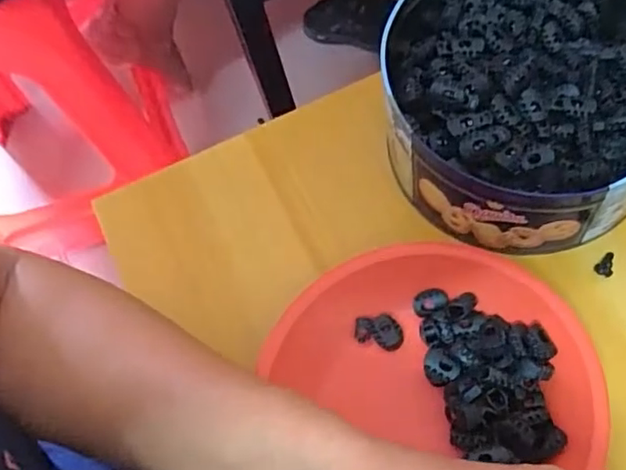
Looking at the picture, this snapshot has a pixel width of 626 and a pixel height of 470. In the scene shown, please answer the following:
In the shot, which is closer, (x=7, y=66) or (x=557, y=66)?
(x=557, y=66)

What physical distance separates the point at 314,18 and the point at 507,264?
96.1 centimetres

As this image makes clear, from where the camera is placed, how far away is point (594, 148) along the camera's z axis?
358 mm

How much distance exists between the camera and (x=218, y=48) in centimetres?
112.6

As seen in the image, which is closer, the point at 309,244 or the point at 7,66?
the point at 309,244

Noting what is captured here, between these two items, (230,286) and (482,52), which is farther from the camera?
(230,286)

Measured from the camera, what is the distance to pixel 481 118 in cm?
36.6

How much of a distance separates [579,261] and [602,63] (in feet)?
0.447

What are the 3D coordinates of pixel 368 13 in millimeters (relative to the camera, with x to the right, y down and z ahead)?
(111, -406, 1163)

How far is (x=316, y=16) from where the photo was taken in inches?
47.23

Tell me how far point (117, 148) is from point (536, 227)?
653mm

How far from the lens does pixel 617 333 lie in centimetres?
34.7

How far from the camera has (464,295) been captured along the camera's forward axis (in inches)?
14.28

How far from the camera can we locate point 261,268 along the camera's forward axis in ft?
1.462

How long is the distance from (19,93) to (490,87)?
104.0cm

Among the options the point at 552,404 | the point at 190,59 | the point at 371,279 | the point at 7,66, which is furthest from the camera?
the point at 190,59

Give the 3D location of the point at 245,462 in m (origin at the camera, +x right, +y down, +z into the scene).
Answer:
(-0.028, 0.100, 0.265)

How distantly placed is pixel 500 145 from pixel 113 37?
0.758 meters

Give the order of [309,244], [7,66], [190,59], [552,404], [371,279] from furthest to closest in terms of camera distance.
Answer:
1. [190,59]
2. [7,66]
3. [309,244]
4. [371,279]
5. [552,404]

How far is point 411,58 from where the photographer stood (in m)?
0.416

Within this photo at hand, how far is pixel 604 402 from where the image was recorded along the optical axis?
310 millimetres

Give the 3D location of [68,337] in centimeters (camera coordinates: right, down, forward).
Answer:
(-11.1, 5.0, 30.5)

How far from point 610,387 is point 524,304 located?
7.5 centimetres
